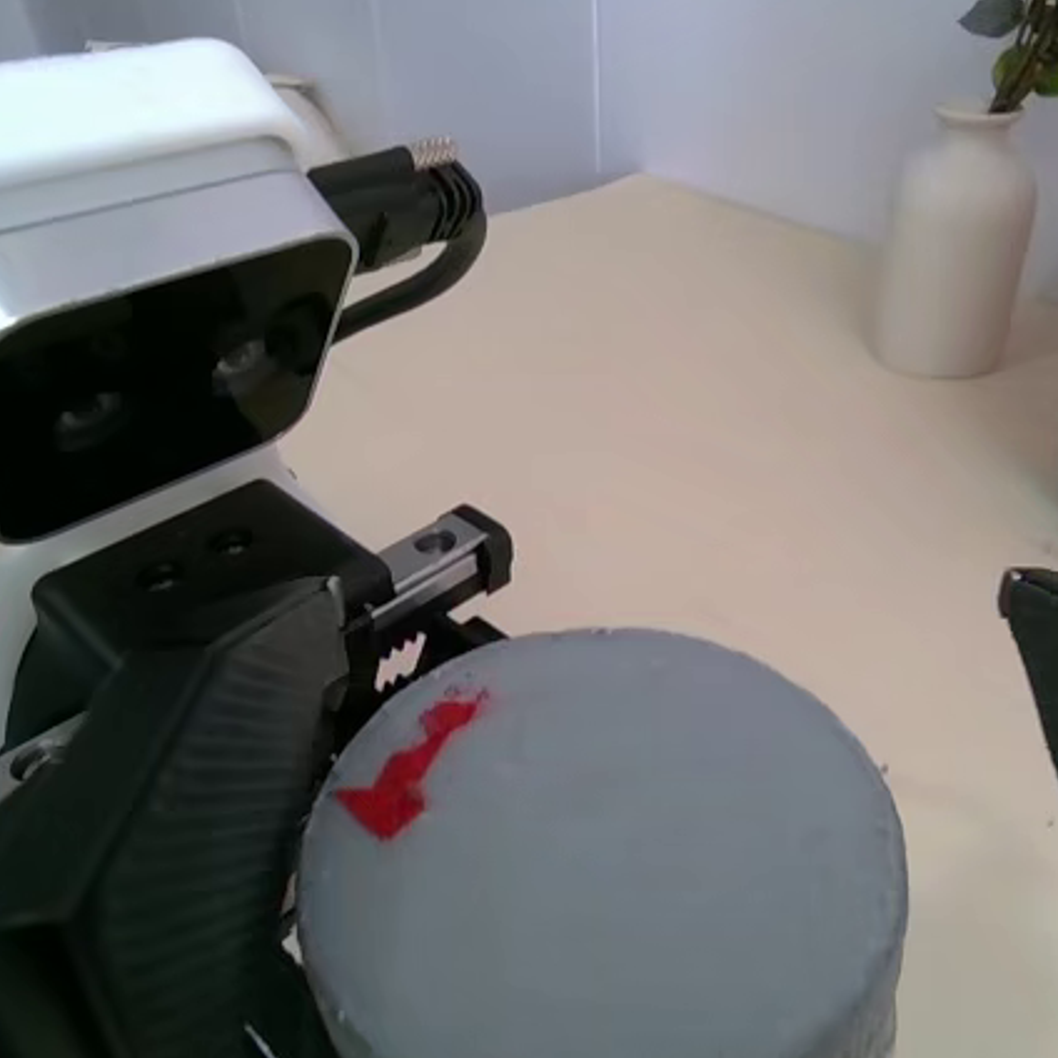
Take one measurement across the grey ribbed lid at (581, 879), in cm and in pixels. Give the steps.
True size ≈ 4.8 cm
Edges: (300, 882), (904, 877)
Size in the image = sqrt((904 - 300)^2 + (882 - 877)^2) = 604 px
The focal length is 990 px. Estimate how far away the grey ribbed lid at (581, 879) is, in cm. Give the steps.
Distance = focal length * true size / size in the image = 990 * 4.8 / 604 = 7.9 cm
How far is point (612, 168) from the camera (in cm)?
91.8
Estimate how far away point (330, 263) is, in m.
0.112
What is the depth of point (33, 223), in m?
0.093
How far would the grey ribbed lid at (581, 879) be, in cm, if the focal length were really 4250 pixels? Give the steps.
Distance = focal length * true size / size in the image = 4250 * 4.8 / 604 = 33.8 cm
